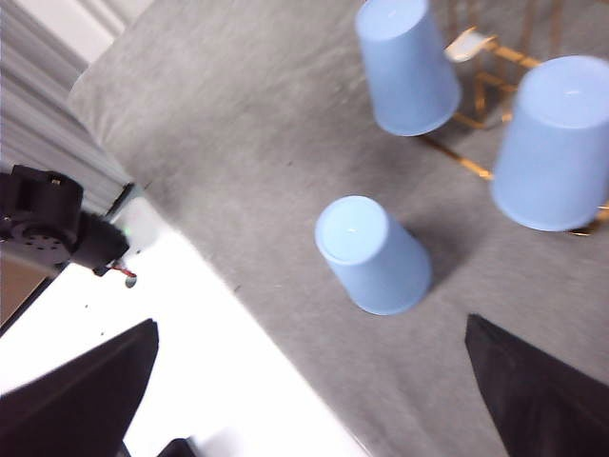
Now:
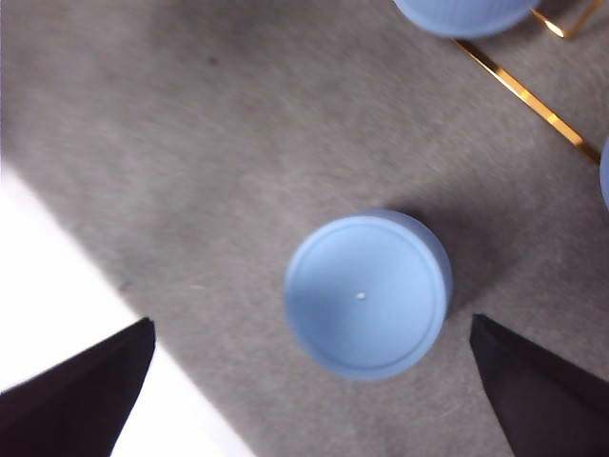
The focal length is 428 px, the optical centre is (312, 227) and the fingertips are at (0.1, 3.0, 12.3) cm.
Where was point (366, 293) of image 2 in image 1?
[355, 229]
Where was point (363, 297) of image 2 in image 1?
[354, 231]
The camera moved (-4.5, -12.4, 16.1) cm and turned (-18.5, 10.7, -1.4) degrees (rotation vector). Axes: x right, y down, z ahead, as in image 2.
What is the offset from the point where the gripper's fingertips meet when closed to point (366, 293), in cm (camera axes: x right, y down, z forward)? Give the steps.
Same point in image 1: (355, 229)
Lens distortion: small
Without the rotation = (355, 229) rotated by (18.5, -10.7, 1.4) degrees = (276, 86)
Parallax in y = 86 − 293 = -207 px
Pixels from centre = 86 − 227 = -141 px
Depth = (focal length × move down − pixels from centre × move ahead) / parallax = (428 × (-12.4) − (-141) × 16.1) / (-207) = (-5307.2 − (-2270.1)) / (-207) = -3037.1 / (-207) = 14.7 cm
Right of the camera = (x − centre x) × depth / focal length = (366 − 312) × 14.7 / 428 = 1.9 cm
Down from the camera = (y − centre y) × depth / focal length = (293 − 227) × 14.7 / 428 = 2.3 cm
From the fingertips = (right, down, depth) − fingertips = (1.9, 2.3, 14.7) − (0.1, 3.0, 12.3) = (1.8, -0.7, 2.4) cm
Between the fingers? no
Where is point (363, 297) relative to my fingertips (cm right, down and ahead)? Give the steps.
Same point in image 1: (354, 231)
Lens distortion: small
Without the rotation = (354, 231) rotated by (18.5, -10.7, 1.4) degrees = (275, 88)
Parallax in y = 88 − 297 = -209 px
Pixels from centre = 88 − 227 = -139 px
Depth = (focal length × move down − pixels from centre × move ahead) / parallax = (428 × (-12.4) − (-139) × 16.1) / (-209) = (-5307.2 − (-2237.9)) / (-209) = -3069.3 / (-209) = 14.7 cm
Right of the camera = (x − centre x) × depth / focal length = (363 − 312) × 14.7 / 428 = 1.8 cm
Down from the camera = (y − centre y) × depth / focal length = (297 − 227) × 14.7 / 428 = 2.4 cm
From the fingertips = (right, down, depth) − fingertips = (1.8, 2.4, 14.7) − (0.1, 3.0, 12.3) = (1.7, -0.6, 2.4) cm
Between the fingers? no
